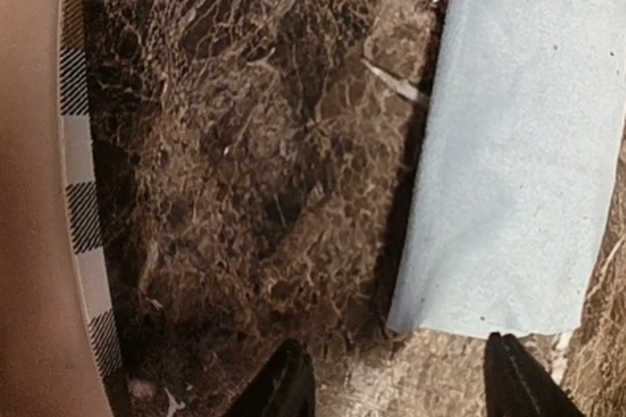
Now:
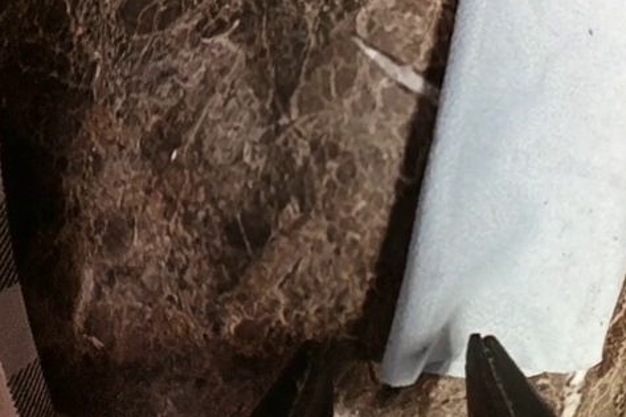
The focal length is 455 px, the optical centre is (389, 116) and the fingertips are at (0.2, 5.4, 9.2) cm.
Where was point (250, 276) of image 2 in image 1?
[285, 244]
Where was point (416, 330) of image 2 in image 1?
[416, 287]
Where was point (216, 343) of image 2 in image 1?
[256, 301]
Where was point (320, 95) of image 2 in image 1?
[338, 104]
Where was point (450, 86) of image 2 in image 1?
[437, 94]
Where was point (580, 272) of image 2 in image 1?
[555, 246]
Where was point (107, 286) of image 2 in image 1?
[169, 256]
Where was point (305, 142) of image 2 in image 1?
[327, 139]
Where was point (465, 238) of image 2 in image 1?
[451, 211]
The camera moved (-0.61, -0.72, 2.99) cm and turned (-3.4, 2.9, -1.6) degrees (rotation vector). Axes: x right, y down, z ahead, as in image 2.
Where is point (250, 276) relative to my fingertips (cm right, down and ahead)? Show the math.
Match in image 1: (285, 244)
Lens distortion: too large to triangulate
Depth by eye: about 9.2 cm
Right of the camera: about -3.0 cm
Down from the camera: about 3.5 cm
Offset = (right, down, depth) - fingertips = (-3.0, 3.5, 9.2) - (0.2, 5.4, 9.2) = (-3.2, -1.9, 0.0) cm
Is that point where the fingertips would close? no
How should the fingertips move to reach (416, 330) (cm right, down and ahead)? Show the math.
Match in image 1: (416, 287)
Lens distortion: too large to triangulate
Depth by eye: about 9.5 cm
Right of the camera: about 0.6 cm
Down from the camera: about 4.8 cm
Offset = (right, down, depth) - fingertips = (0.6, 4.8, 9.5) - (0.2, 5.4, 9.2) = (0.4, -0.6, 0.3) cm
Is that point where the fingertips would close? yes
